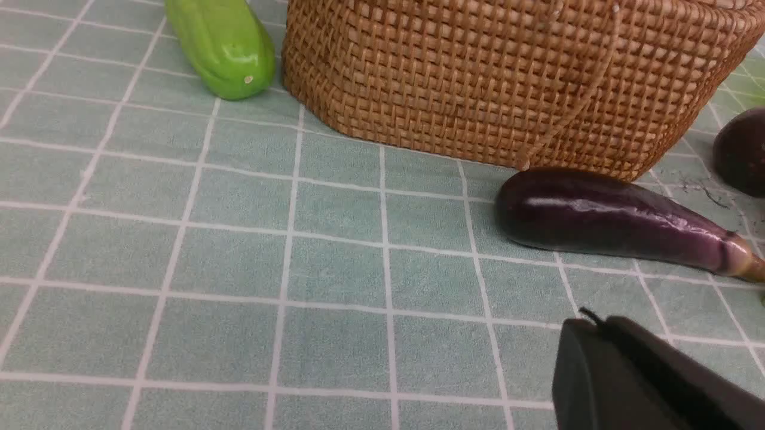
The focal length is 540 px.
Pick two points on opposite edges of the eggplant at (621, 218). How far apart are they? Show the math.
Physical span ≈ 14.7 cm
Edges: (495, 199), (741, 237)
Apparent span = √((741 - 495)² + (237 - 199)²) = 249 px
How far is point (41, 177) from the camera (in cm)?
25.4
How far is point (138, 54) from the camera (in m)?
0.344
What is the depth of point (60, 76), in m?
0.310
